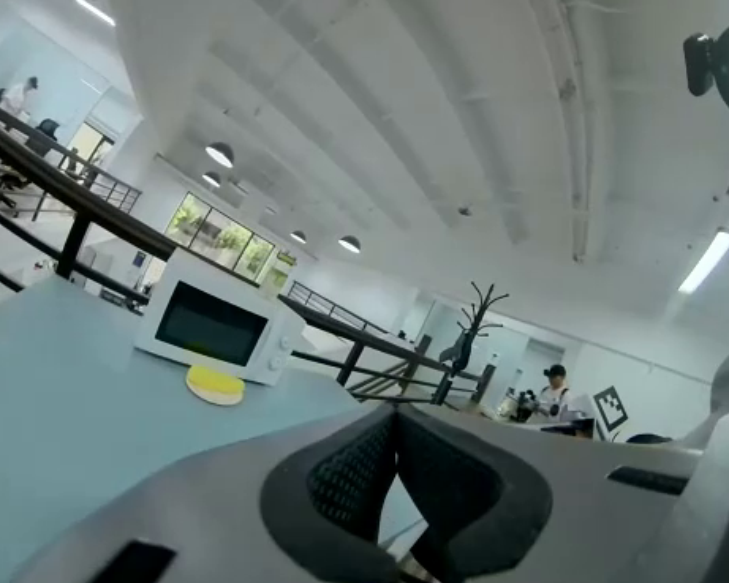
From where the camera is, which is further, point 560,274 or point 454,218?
point 454,218

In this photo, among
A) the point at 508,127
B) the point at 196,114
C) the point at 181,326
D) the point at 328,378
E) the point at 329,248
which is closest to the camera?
the point at 181,326

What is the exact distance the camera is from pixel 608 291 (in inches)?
103.39

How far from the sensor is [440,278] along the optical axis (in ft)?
15.866

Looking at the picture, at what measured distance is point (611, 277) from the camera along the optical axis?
8.631 ft

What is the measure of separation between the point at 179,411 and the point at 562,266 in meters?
4.734

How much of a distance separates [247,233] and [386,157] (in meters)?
4.820

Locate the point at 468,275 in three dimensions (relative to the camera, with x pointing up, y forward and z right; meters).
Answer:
(0.314, 4.432, 2.057)

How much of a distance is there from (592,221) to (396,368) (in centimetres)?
387.7

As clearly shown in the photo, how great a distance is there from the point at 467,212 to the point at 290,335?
286.4 centimetres

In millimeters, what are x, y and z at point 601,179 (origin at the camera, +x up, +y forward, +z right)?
(1165, 1614, 2388)

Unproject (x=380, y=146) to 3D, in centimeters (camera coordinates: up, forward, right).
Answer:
(247.2, 367.3, 22.8)

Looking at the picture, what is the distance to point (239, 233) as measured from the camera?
659.9cm

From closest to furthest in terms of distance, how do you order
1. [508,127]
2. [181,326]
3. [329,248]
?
[181,326]
[508,127]
[329,248]

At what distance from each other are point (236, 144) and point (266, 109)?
5.911 ft

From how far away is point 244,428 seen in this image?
0.482 metres

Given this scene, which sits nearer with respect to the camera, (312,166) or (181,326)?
(181,326)

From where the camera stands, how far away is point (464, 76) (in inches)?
72.43

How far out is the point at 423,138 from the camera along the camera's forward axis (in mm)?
3105

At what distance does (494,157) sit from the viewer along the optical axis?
2.661m

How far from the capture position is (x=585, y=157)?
1520mm

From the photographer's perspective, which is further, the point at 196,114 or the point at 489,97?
the point at 196,114

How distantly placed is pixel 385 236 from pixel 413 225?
0.946 meters
